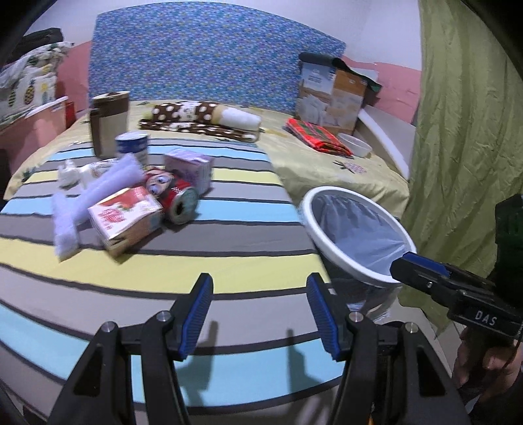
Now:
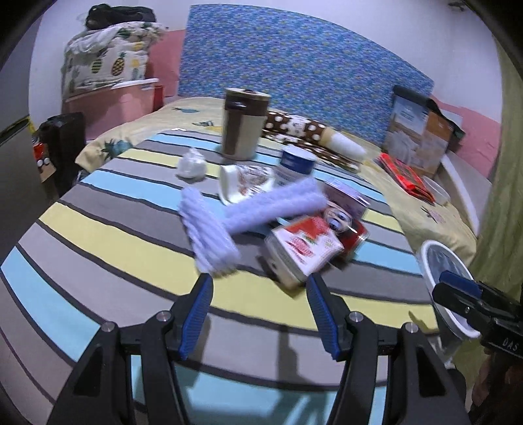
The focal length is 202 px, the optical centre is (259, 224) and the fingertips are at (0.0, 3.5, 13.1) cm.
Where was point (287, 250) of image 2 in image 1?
[98, 221]
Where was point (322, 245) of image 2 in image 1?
[137, 211]
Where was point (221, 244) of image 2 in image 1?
[62, 229]
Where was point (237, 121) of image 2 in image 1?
[97, 125]
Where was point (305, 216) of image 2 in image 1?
[124, 189]
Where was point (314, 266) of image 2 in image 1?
[122, 230]
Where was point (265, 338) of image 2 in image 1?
[92, 300]
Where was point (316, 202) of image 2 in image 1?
[128, 174]
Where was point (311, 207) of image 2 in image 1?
[125, 179]
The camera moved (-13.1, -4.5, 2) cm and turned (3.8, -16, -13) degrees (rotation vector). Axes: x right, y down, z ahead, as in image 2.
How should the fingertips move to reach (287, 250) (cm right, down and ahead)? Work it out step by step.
Same point in image 1: (98, 221)
Lens distortion: too large to triangulate
Depth by eye ~ 16.8 cm
Right of the camera = (x - centre x) * depth / focal length = (287 - 259) * 16.8 / 202 = 2.3 cm
Down from the camera = (y - centre y) * depth / focal length = (250 - 224) * 16.8 / 202 = 2.2 cm
Offset = (right, down, depth) - fingertips = (2.3, 2.2, 16.8) - (0.0, 3.5, 13.1) = (2.3, -1.3, 3.7) cm
Between the fingers? no
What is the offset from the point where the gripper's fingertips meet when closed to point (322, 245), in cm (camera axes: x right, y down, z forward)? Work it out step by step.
Same point in image 1: (137, 211)
Lens distortion: too large to triangulate
Depth by eye ~ 19.5 cm
Right of the camera ~ 6.3 cm
Down from the camera ~ 2.1 cm
Offset = (right, down, depth) - fingertips = (6.3, 2.1, 19.5) - (0.0, 3.5, 13.1) = (6.3, -1.4, 6.4) cm
Between the fingers? no
